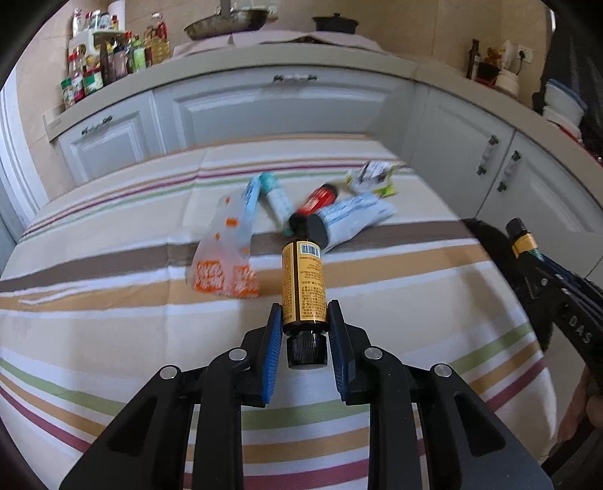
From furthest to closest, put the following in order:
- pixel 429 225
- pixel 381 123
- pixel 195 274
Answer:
pixel 381 123 > pixel 429 225 > pixel 195 274

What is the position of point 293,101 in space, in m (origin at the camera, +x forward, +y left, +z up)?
(0.558, 0.034, 0.432)

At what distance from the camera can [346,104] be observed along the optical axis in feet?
1.953

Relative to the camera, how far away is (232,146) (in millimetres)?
329

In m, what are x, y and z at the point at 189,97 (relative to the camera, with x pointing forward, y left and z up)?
(0.459, 0.312, 0.420)

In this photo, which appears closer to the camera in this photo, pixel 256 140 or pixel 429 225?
pixel 429 225

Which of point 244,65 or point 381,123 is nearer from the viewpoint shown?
point 244,65

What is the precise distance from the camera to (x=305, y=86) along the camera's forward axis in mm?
526

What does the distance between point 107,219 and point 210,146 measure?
203mm

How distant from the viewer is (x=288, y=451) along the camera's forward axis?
8.9 cm

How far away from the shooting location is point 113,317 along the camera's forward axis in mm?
131

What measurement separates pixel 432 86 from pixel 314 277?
2.501ft

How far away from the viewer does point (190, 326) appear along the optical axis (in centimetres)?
13.6

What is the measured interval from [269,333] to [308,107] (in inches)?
26.47

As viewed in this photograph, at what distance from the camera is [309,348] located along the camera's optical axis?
103 mm

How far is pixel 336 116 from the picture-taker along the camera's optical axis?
0.623 metres

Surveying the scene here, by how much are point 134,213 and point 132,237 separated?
4.5 cm

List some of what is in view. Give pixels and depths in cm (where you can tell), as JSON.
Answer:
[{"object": "striped tablecloth", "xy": [113, 313], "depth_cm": 13.3}, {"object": "small wrapper", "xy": [371, 175], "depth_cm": 22.9}, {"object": "milk powder sachet", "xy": [354, 217], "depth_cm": 17.7}, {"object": "teal tube", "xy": [277, 196], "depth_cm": 21.6}, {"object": "red-label bottle", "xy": [315, 204]}, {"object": "orange-print bag", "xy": [225, 260], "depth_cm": 14.5}]
